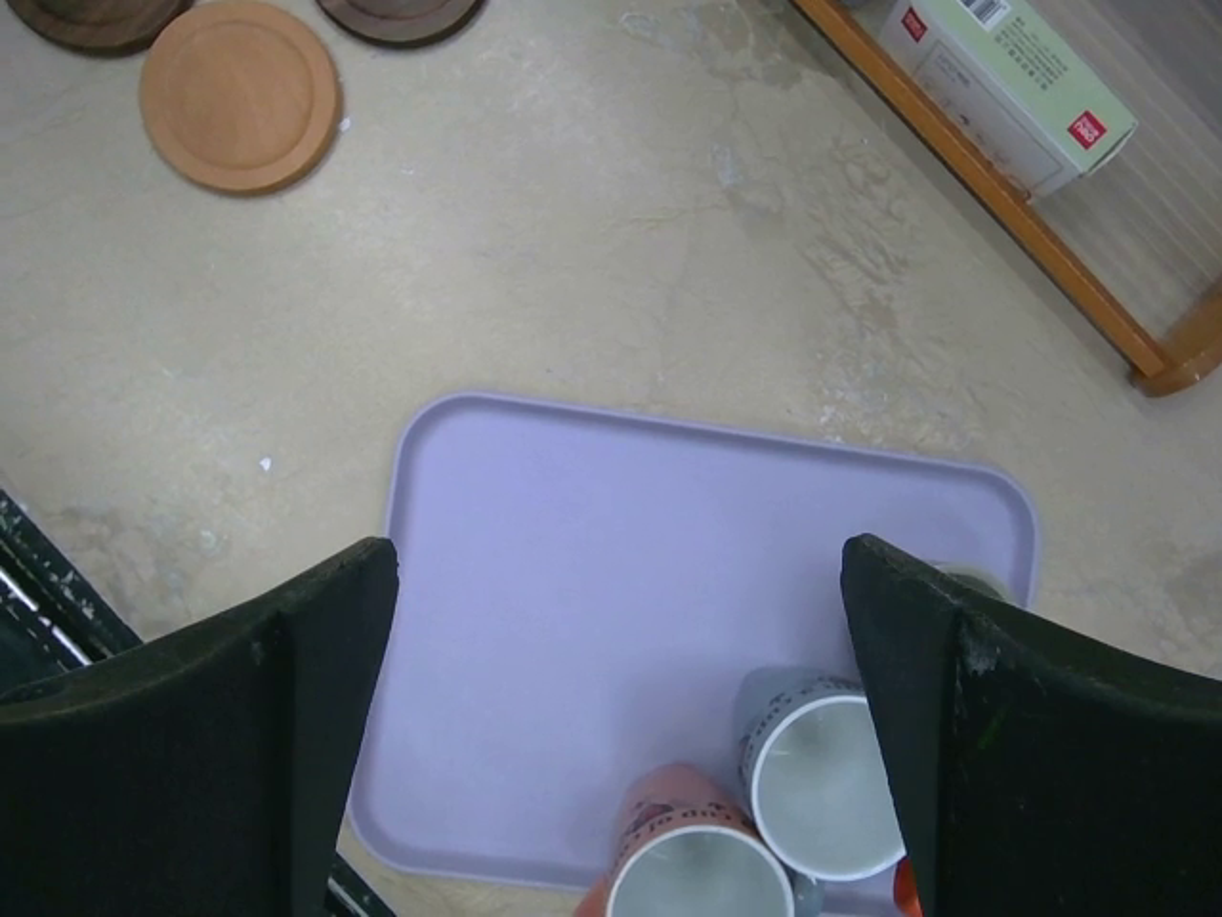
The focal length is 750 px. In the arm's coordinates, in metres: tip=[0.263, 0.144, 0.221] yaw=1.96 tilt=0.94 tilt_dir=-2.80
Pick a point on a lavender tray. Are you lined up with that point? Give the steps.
Lavender tray: at (604, 564)
Going straight down, the gripper lands at: (594, 519)
Offset right in the image ≈ 0.005 m
Offset up in the image ≈ -0.020 m
Image right, in the arm's axes = (cos(yaw), sin(yaw)) = (cos(1.96), sin(1.96)) = (-0.379, 0.925)
Image up, in the arm's axes = (-sin(yaw), cos(yaw)) = (-0.925, -0.379)
Move = offset right × image right + offset up × image up = 0.005 × (-0.379, 0.925) + (-0.020) × (-0.925, -0.379) = (0.017, 0.012) m
New position = tip + move = (0.263, 0.144) + (0.017, 0.012) = (0.280, 0.156) m
Length of the move = √(0.017² + 0.012²) = 0.021 m
Lined up (within 0.02 m)? 0.021 ≥ 0.02, so no
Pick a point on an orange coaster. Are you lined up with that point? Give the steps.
Orange coaster: at (239, 85)
Going straight down, the gripper lands at: (594, 519)
Offset right in the image ≈ -0.165 m
Offset up in the image ≈ 0.204 m
Image right, in the arm's axes = (cos(yaw), sin(yaw)) = (cos(1.96), sin(1.96)) = (-0.379, 0.925)
Image up, in the arm's axes = (-sin(yaw), cos(yaw)) = (-0.925, -0.379)
Move = offset right × image right + offset up × image up = -0.165 × (-0.379, 0.925) + 0.204 × (-0.925, -0.379) = (-0.126, -0.230) m
New position = tip + move = (0.263, 0.144) + (-0.126, -0.230) = (0.137, -0.086) m
Length of the move = √((-0.126)² + (-0.230)²) = 0.262 m
Lined up (within 0.02 m)? 0.262 ≥ 0.02, so no
